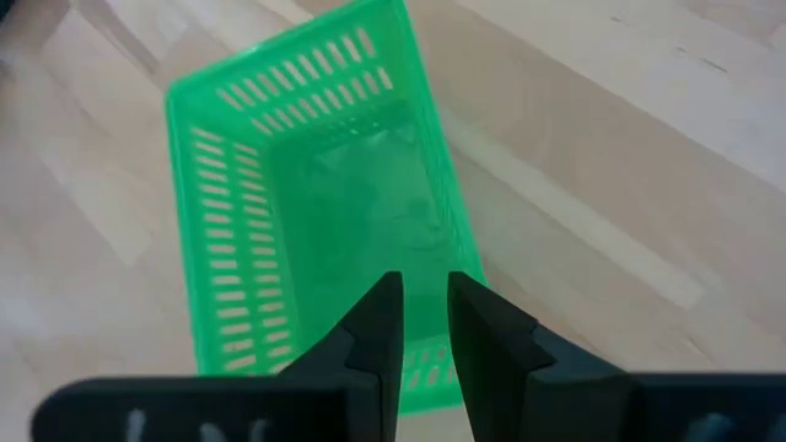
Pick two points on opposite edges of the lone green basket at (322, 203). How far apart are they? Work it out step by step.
Real span ≈ 11.1 cm
Edge pixels: (179, 233), (460, 196)
Span in the image = sqrt((460 - 179)^2 + (233 - 196)^2) = 283 px
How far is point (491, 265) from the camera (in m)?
0.179
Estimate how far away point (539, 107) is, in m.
0.182
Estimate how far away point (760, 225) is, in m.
0.152
